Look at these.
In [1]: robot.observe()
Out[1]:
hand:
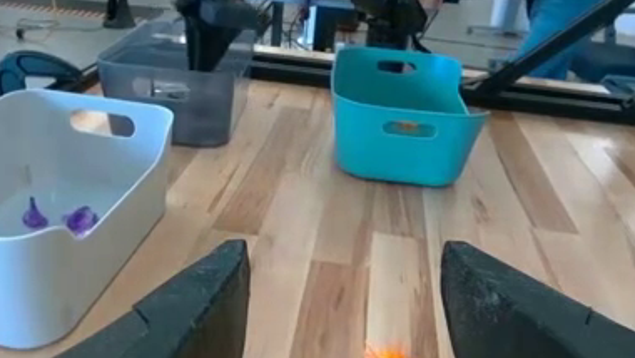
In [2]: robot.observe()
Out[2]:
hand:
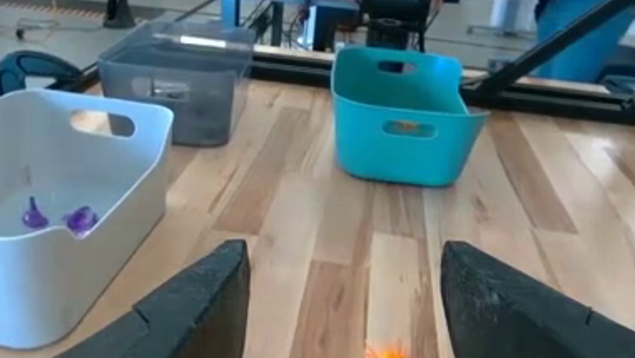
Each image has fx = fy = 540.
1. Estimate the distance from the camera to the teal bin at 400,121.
approximately 48.3 cm
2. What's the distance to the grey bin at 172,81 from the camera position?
approximately 51.6 cm
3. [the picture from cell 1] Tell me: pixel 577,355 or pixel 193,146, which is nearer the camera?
pixel 577,355
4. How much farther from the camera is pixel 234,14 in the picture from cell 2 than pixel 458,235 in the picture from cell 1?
131.2 cm
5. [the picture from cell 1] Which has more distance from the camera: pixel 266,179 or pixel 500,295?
pixel 266,179
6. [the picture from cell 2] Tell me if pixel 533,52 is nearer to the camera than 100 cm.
yes
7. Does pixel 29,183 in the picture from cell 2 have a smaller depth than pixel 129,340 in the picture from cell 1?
no
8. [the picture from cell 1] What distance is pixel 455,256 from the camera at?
approximately 9.9 cm
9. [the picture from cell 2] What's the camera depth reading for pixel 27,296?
approximately 28.2 cm
